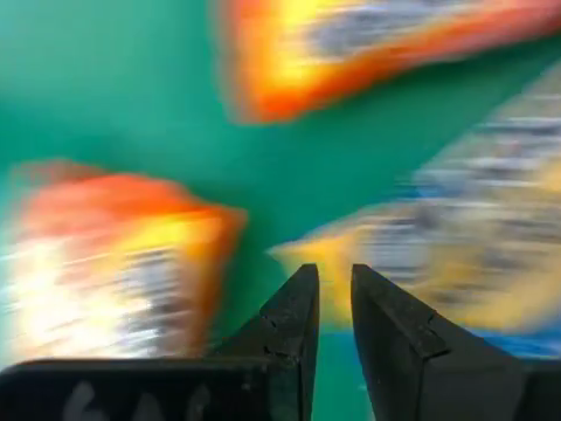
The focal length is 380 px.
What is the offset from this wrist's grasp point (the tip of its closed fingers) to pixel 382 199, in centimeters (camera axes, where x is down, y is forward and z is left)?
(-2.4, 3.5, -2.4)

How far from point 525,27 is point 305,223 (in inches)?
3.92

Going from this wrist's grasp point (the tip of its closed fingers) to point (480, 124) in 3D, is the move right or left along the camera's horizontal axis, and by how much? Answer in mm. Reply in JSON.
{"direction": "right", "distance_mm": 55}

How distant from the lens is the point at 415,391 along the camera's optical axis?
0.06 m

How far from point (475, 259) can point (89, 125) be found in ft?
0.67

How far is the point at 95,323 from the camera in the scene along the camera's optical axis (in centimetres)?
16.8

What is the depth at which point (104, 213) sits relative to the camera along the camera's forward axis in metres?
0.17

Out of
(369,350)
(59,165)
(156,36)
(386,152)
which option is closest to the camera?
(369,350)

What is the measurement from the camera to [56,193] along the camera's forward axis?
0.612 feet

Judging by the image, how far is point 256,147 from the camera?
169mm

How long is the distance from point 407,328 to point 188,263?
0.10m

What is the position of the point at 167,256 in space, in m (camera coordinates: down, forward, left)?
(0.019, 0.154, 0.045)

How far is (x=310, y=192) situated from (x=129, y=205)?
0.257 feet

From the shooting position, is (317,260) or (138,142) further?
(138,142)

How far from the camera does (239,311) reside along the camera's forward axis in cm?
17.2

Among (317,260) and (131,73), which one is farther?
(131,73)

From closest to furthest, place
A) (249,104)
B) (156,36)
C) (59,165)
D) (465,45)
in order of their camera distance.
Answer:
(465,45), (249,104), (156,36), (59,165)

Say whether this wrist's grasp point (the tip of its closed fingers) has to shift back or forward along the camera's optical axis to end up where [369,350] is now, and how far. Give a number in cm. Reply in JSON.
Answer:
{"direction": "back", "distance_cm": 2.5}

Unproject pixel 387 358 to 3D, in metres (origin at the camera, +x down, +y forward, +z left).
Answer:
(0.029, 0.072, -0.021)

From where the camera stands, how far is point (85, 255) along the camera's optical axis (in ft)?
0.56

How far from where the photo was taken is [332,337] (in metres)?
0.15

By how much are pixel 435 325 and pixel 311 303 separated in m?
0.03

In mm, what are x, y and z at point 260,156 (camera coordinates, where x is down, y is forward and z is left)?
(-24, 168, 9)

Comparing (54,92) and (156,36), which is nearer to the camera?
(156,36)

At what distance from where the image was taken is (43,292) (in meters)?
0.18

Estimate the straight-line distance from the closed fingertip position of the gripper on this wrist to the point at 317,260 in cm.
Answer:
4.4

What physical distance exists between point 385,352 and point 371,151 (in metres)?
0.09
